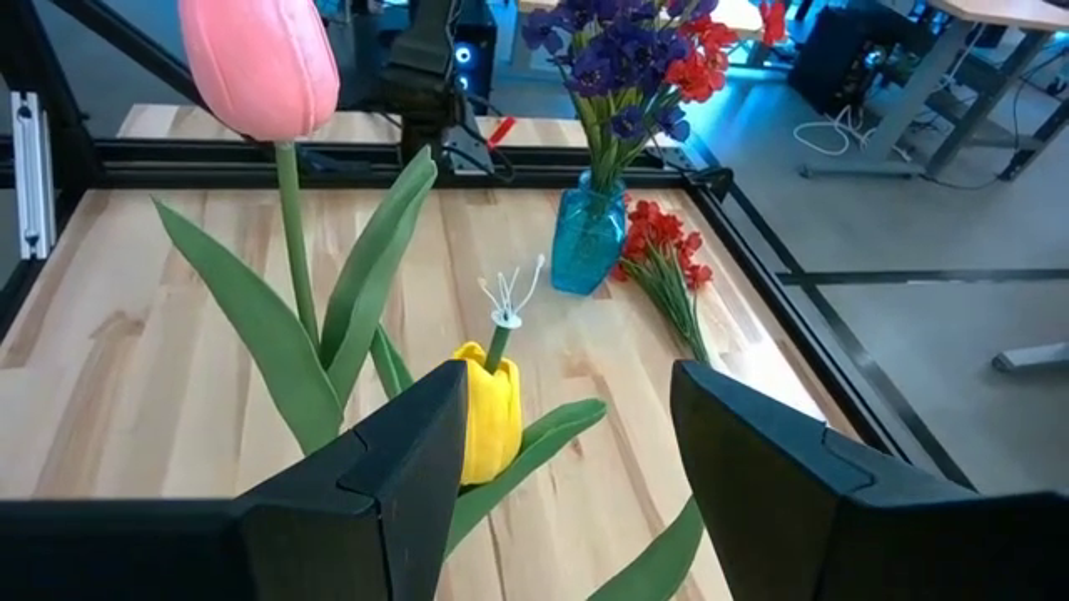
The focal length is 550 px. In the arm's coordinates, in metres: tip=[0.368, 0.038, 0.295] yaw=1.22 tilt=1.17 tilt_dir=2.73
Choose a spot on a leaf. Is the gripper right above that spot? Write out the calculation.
Leaf: at (261, 318)
Where the gripper would land: below the picture
Offset right in the picture ≈ -0.078 m
Offset up in the picture ≈ 0.030 m
Picture right, in the arm's axes = (cos(yaw), sin(yaw)) = (cos(1.22), sin(1.22)) = (0.344, 0.939)
Picture up, in the arm's axes = (-sin(yaw), cos(yaw)) = (-0.939, 0.344)
Move = offset right × picture right + offset up × picture up = -0.078 × (0.344, 0.939) + 0.030 × (-0.939, 0.344) = (-0.055, -0.063) m
Target = tip + move = (0.368, 0.038) + (-0.055, -0.063) = (0.313, -0.025) m
Distance to move = √((-0.055)² + (-0.063)²) = 0.084 m
Lined up (within 0.02 m)? 0.084 ≥ 0.02, so no
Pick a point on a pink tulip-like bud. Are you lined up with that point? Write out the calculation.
Pink tulip-like bud: at (258, 47)
Where the gripper would land: below the picture
Offset right in the picture ≈ -0.072 m
Offset up in the picture ≈ 0.046 m
Picture right, in the arm's axes = (cos(yaw), sin(yaw)) = (cos(1.22), sin(1.22)) = (0.344, 0.939)
Picture up, in the arm's axes = (-sin(yaw), cos(yaw)) = (-0.939, 0.344)
Move = offset right × picture right + offset up × picture up = -0.072 × (0.344, 0.939) + 0.046 × (-0.939, 0.344) = (-0.068, -0.052) m
Target = tip + move = (0.368, 0.038) + (-0.068, -0.052) = (0.300, -0.014) m
Distance to move = √((-0.068)² + (-0.052)²) = 0.086 m
Lined up (within 0.02 m)? 0.086 ≥ 0.02, so no
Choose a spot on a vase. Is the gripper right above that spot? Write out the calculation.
Vase: at (592, 217)
Where the gripper would land: below the picture
Offset right in the picture ≈ 0.077 m
Offset up in the picture ≈ 0.355 m
Picture right, in the arm's axes = (cos(yaw), sin(yaw)) = (cos(1.22), sin(1.22)) = (0.344, 0.939)
Picture up, in the arm's axes = (-sin(yaw), cos(yaw)) = (-0.939, 0.344)
Move = offset right × picture right + offset up × picture up = 0.077 × (0.344, 0.939) + 0.355 × (-0.939, 0.344) = (-0.307, 0.194) m
Target = tip + move = (0.368, 0.038) + (-0.307, 0.194) = (0.061, 0.232) m
Distance to move = √((-0.307)² + 0.194²) = 0.363 m
Lined up (within 0.02 m)? 0.363 ≥ 0.02, so no
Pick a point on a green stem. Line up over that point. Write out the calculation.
Green stem: at (284, 147)
Where the gripper would land: below the picture
Offset right in the picture ≈ -0.073 m
Offset up in the picture ≈ 0.055 m
Picture right, in the arm's axes = (cos(yaw), sin(yaw)) = (cos(1.22), sin(1.22)) = (0.344, 0.939)
Picture up, in the arm's axes = (-sin(yaw), cos(yaw)) = (-0.939, 0.344)
Move = offset right × picture right + offset up × picture up = -0.073 × (0.344, 0.939) + 0.055 × (-0.939, 0.344) = (-0.077, -0.050) m
Target = tip + move = (0.368, 0.038) + (-0.077, -0.050) = (0.291, -0.012) m
Distance to move = √((-0.077)² + (-0.050)²) = 0.092 m
Lined up before moving (within 0.02 m)? 0.092 ≥ 0.02, so no
